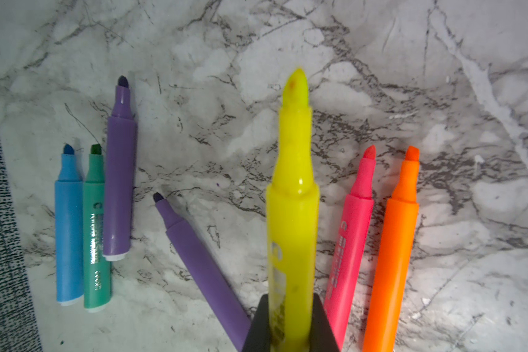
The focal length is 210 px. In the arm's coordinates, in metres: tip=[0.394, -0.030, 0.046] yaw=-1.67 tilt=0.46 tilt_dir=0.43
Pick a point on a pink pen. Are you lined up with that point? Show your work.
Pink pen: at (358, 204)
Where the gripper would land: (301, 266)
Gap right in the picture ≈ 0.033 m
Gap up in the picture ≈ 0.040 m
Picture right, in the arm's axes = (cos(yaw), sin(yaw)) = (cos(-1.67), sin(-1.67)) = (-0.099, -0.995)
Picture up, in the arm's axes = (-sin(yaw), cos(yaw)) = (0.995, -0.099)
Move = gap right × picture right + gap up × picture up = 0.033 × (-0.099, -0.995) + 0.040 × (0.995, -0.099) = (0.037, -0.037) m
New position = tip + move = (0.394, -0.030) + (0.037, -0.037) = (0.431, -0.067) m
Distance to move = √(0.037² + (-0.037)²) = 0.052 m
Lined up (within 0.02 m)? 0.052 ≥ 0.02, so no
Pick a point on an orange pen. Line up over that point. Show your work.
Orange pen: at (401, 213)
Where the gripper would land: (301, 266)
Gap right in the picture ≈ 0.054 m
Gap up in the picture ≈ 0.036 m
Picture right, in the arm's axes = (cos(yaw), sin(yaw)) = (cos(-1.67), sin(-1.67)) = (-0.099, -0.995)
Picture up, in the arm's axes = (-sin(yaw), cos(yaw)) = (0.995, -0.099)
Move = gap right × picture right + gap up × picture up = 0.054 × (-0.099, -0.995) + 0.036 × (0.995, -0.099) = (0.030, -0.057) m
New position = tip + move = (0.394, -0.030) + (0.030, -0.057) = (0.424, -0.087) m
Distance to move = √(0.030² + (-0.057)²) = 0.064 m
Lined up already (within 0.02 m)? 0.064 ≥ 0.02, so no
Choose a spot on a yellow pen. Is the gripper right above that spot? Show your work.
Yellow pen: at (289, 215)
Where the gripper would land: (301, 266)
Gap right in the picture ≈ 0.009 m, ignoring height (the point only appears left of the landing spot because of the viewpoint)
Gap up in the picture ≈ 0.046 m
Picture right, in the arm's axes = (cos(yaw), sin(yaw)) = (cos(-1.67), sin(-1.67)) = (-0.099, -0.995)
Picture up, in the arm's axes = (-sin(yaw), cos(yaw)) = (0.995, -0.099)
Move = gap right × picture right + gap up × picture up = 0.009 × (-0.099, -0.995) + 0.046 × (0.995, -0.099) = (0.045, -0.014) m
New position = tip + move = (0.394, -0.030) + (0.045, -0.014) = (0.439, -0.044) m
Distance to move = √(0.045² + (-0.014)²) = 0.047 m
Lined up (within 0.02 m)? 0.047 ≥ 0.02, so no
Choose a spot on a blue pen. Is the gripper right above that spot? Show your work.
Blue pen: at (69, 184)
Where the gripper would land: (301, 266)
Gap right in the picture ≈ -0.178 m
Gap up in the picture ≈ 0.048 m
Picture right, in the arm's axes = (cos(yaw), sin(yaw)) = (cos(-1.67), sin(-1.67)) = (-0.099, -0.995)
Picture up, in the arm's axes = (-sin(yaw), cos(yaw)) = (0.995, -0.099)
Move = gap right × picture right + gap up × picture up = -0.178 × (-0.099, -0.995) + 0.048 × (0.995, -0.099) = (0.065, 0.172) m
New position = tip + move = (0.394, -0.030) + (0.065, 0.172) = (0.459, 0.142) m
Distance to move = √(0.065² + 0.172²) = 0.184 m
Lined up (within 0.02 m)? 0.184 ≥ 0.02, so no
